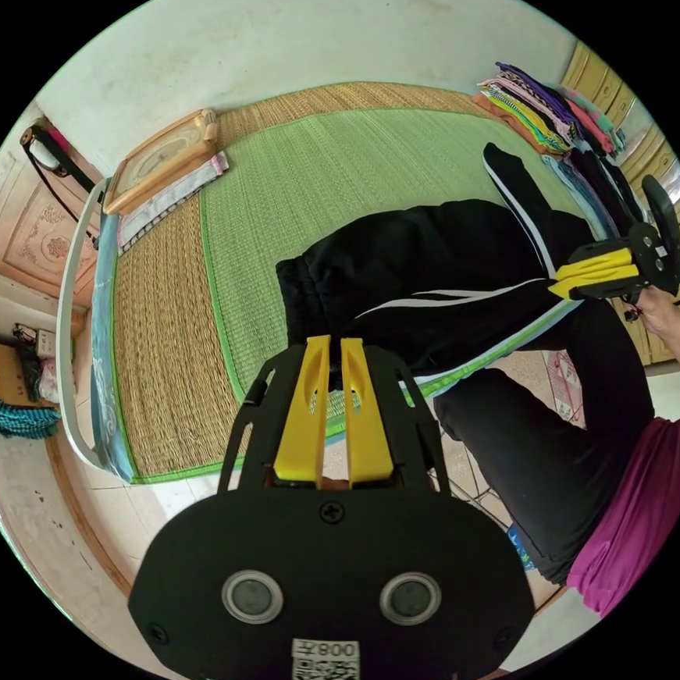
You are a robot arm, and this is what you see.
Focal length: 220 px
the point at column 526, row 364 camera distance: 100.9 centimeters
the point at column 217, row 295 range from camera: 39.3 centimeters
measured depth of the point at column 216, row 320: 38.3 centimeters
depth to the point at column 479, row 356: 35.5 centimeters
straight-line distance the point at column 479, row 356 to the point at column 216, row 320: 49.9 centimeters
